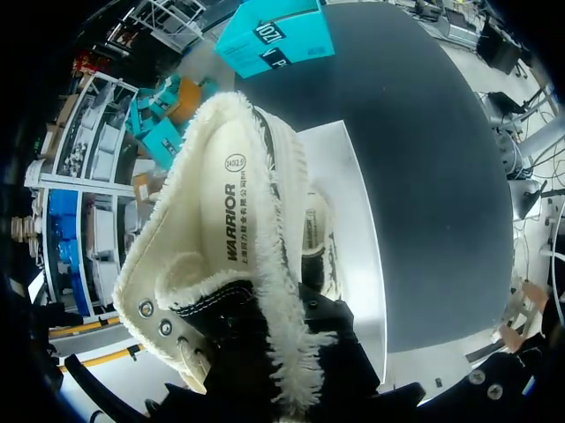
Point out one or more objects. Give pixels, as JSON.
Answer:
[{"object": "pale printed insole", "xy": [231, 207]}]

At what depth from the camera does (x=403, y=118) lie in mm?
293

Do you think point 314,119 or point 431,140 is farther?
point 314,119

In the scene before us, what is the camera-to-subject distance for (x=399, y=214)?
298mm

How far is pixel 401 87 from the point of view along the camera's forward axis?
0.947 ft

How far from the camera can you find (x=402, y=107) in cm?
29.2

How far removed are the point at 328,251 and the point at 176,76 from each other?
1.739 metres

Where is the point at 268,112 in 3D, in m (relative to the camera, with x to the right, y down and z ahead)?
(-0.049, -0.262, 0.409)

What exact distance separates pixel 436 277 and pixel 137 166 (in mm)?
2330

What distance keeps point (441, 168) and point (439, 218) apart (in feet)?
0.322

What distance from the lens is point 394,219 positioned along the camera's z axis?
30.2 cm

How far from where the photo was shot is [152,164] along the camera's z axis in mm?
1498

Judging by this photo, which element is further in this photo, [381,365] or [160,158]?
[160,158]

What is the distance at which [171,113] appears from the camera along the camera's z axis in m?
1.148

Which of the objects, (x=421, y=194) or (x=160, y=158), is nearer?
(x=421, y=194)

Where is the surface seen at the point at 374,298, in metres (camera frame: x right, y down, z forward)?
(0.163, 0.153, 0.304)

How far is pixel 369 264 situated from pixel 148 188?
1.786 metres

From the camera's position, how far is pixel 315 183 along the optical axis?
35.6 cm
